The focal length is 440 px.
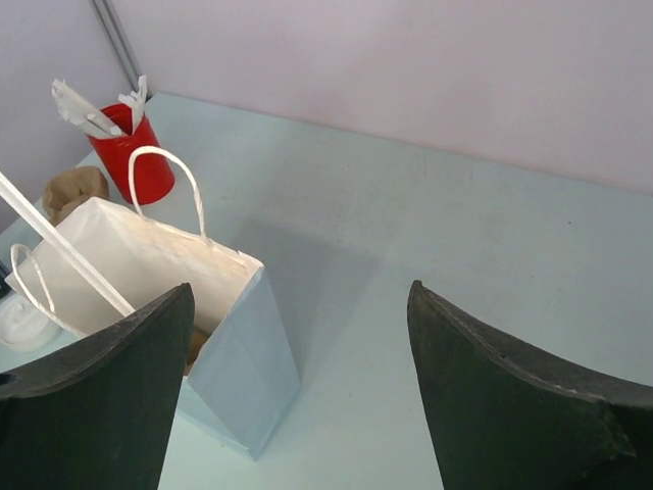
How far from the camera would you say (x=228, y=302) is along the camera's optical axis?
47.9 centimetres

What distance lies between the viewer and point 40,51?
817 mm

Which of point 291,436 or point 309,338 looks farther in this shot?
point 309,338

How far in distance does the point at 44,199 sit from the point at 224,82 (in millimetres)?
434

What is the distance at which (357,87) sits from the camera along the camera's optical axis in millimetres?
810

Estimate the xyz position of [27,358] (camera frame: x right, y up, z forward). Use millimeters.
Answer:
(-445, -169, 624)

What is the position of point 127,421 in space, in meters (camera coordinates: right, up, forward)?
(-0.042, -0.037, 0.090)

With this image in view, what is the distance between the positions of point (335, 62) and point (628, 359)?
636 mm

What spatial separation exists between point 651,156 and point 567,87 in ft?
0.563

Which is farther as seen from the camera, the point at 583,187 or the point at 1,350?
the point at 583,187

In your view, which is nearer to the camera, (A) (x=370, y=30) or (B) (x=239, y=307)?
(B) (x=239, y=307)

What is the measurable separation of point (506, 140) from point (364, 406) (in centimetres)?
50.8

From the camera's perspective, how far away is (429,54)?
0.710 metres

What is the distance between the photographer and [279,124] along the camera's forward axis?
930mm

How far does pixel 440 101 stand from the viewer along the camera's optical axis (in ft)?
2.504

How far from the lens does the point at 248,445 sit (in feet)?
1.562

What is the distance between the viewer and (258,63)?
86.3 cm

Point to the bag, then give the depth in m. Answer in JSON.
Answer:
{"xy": [245, 368], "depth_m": 0.395}

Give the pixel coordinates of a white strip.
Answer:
[41, 221]
